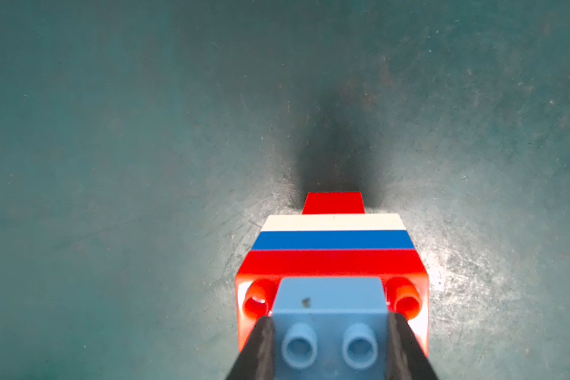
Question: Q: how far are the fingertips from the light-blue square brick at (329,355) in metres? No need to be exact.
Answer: 0.01 m in a straight line.

